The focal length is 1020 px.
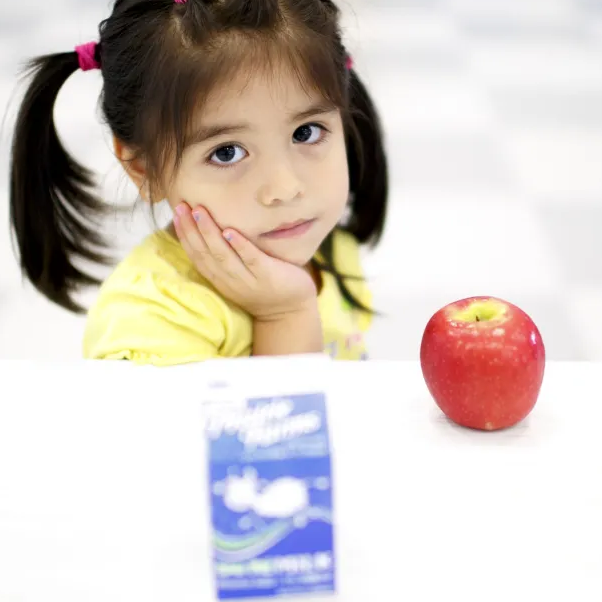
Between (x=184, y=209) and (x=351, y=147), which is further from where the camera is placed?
(x=351, y=147)

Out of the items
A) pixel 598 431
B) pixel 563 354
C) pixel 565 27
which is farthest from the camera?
pixel 565 27

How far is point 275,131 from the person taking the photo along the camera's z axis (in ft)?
3.51

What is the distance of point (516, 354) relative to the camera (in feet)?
2.89

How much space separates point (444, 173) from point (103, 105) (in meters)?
1.94

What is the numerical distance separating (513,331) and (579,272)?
171 centimetres

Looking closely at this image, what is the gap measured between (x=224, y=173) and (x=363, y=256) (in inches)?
61.5

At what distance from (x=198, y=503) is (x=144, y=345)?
33 cm

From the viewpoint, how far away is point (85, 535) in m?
0.76

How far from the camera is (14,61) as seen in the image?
3.94 m

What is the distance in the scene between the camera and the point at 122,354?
42.6 inches

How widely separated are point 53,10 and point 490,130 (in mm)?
2229

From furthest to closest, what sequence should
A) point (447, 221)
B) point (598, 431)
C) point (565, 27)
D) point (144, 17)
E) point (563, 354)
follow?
point (565, 27)
point (447, 221)
point (563, 354)
point (144, 17)
point (598, 431)

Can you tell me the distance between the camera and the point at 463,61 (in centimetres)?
401

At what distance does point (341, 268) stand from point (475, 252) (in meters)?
1.22

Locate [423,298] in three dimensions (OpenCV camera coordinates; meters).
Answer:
(0.29, -0.01, 2.42)

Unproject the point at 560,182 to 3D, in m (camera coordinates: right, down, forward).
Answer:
(0.77, -0.35, 3.01)

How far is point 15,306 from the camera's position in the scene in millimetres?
2415

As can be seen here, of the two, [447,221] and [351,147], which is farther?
[447,221]

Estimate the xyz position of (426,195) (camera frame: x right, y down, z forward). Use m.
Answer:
(0.36, -0.30, 2.93)

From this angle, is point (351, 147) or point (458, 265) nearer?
point (351, 147)

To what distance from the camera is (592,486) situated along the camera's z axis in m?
0.80

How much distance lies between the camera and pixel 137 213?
272 centimetres
